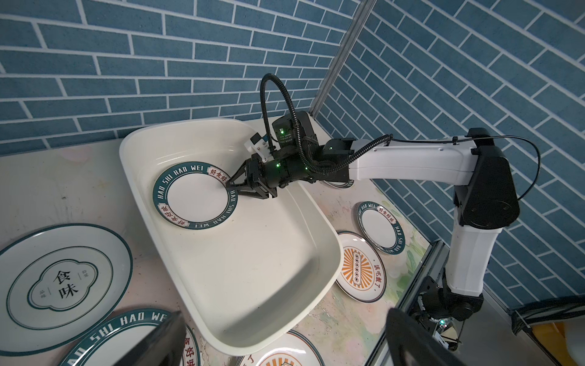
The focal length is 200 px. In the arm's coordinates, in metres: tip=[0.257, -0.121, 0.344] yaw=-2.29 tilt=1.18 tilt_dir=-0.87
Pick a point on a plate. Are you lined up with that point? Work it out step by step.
Plate: pixel (65, 270)
Spot straight below the gripper: (210, 364)
Offset right in the picture ≈ -0.253 m
Offset up in the picture ≈ 0.112 m
Picture right, in the arm's axes = (cos(yaw), sin(yaw)) = (cos(-2.29), sin(-2.29)) = (-0.659, -0.752)
Picture up, in the arm's axes = (-sin(yaw), cos(yaw)) = (0.752, -0.659)
Move = offset right · picture right + offset up · picture up = -0.253 · (-0.659, -0.752) + 0.112 · (0.752, -0.659) = (0.251, 0.116) m
New position = tip + move = (0.257, -0.121) + (0.251, 0.116) = (0.508, -0.005) m
Length of the move = √(0.251² + 0.116²) = 0.277 m
Lined up (within 0.02 m)? 0.277 ≥ 0.02, so no
